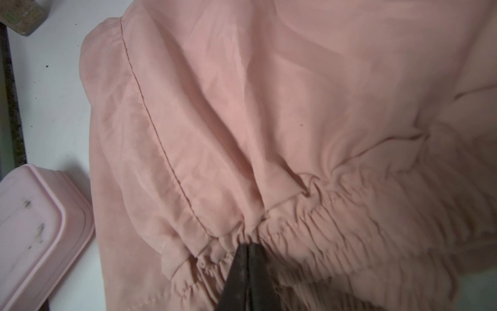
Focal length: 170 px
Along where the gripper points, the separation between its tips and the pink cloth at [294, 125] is 3 cm.
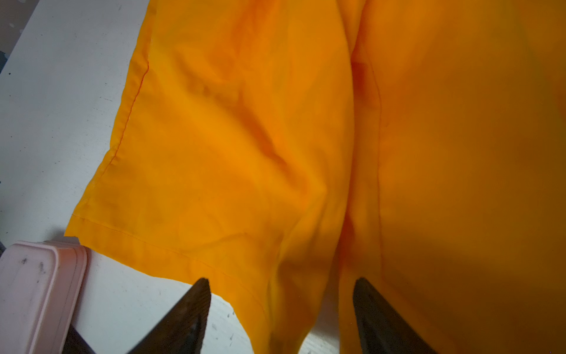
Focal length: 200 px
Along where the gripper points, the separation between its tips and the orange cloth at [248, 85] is 11 cm.
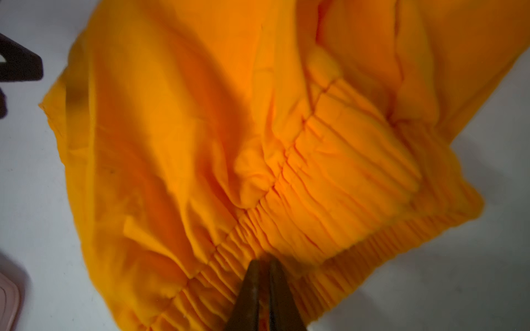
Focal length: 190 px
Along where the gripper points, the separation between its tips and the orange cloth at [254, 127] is 4 cm.
